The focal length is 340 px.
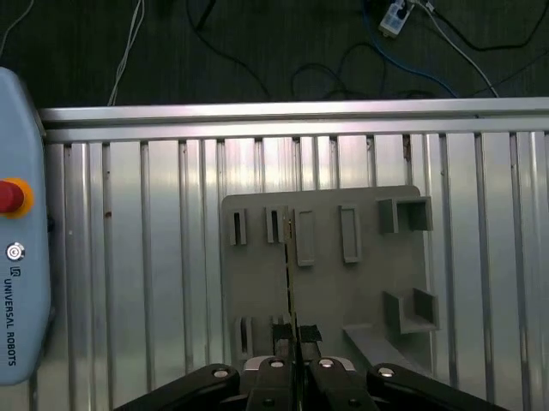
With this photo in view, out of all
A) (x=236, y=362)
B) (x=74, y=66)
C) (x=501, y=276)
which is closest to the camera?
(x=236, y=362)

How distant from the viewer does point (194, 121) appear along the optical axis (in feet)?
1.172

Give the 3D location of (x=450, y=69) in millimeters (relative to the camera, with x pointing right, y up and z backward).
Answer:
(655, 520, -1240)

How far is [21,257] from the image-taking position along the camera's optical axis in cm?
30.6

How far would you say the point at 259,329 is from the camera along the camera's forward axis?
34.3cm

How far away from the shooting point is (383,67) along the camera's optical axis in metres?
1.228

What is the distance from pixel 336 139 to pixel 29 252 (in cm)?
31.7

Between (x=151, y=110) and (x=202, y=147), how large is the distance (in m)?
0.065

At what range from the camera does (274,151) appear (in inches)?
14.11

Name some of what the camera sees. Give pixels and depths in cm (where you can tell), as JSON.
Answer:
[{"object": "grey tray", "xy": [343, 292], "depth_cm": 34.8}, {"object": "red button", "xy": [7, 195]}, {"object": "ribbed aluminium table", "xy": [129, 258], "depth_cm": 34.9}, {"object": "pale control box", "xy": [21, 283], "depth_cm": 30.6}]

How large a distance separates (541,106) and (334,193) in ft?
0.823

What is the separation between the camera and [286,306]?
0.344m

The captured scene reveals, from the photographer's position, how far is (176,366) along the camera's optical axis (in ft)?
1.137

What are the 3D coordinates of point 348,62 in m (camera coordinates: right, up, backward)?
(0.273, 0.535, -1.223)

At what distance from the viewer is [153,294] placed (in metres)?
0.348

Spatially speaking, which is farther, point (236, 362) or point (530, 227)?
point (530, 227)

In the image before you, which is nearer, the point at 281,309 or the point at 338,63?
the point at 281,309

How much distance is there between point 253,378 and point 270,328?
0.238m
